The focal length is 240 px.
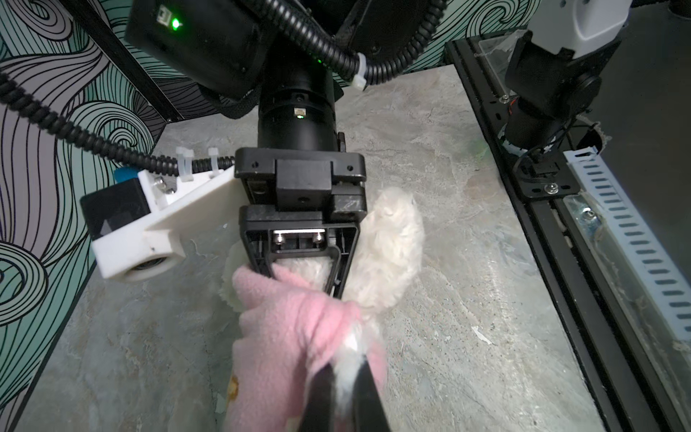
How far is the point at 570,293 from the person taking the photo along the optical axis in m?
0.275

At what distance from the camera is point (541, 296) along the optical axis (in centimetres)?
28.1

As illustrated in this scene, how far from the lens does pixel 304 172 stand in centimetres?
11.5

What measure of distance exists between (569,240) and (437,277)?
0.170 meters

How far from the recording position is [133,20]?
118 millimetres

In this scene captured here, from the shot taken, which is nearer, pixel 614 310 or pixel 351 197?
pixel 351 197

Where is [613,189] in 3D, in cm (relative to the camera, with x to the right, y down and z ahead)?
(36.1, -4.1, 31.9)

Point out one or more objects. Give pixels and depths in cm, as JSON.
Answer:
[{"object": "pink shirt", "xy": [292, 337], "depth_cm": 9.0}, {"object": "grey table", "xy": [467, 262], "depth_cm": 31.5}, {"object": "teddy bear", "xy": [392, 247], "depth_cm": 13.7}]

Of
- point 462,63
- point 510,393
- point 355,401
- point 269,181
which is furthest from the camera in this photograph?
point 462,63

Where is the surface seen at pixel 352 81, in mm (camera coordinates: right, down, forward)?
(6, -70, 129)

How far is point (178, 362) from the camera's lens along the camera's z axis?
0.327 m

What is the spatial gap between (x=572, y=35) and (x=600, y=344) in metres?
0.284

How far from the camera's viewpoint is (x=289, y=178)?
113 millimetres

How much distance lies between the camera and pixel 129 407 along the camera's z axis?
31.2cm

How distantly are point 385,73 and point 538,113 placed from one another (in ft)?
0.974

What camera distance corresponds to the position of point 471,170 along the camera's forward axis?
37.9 centimetres

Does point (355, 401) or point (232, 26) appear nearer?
point (355, 401)

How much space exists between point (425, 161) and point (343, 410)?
0.393 meters
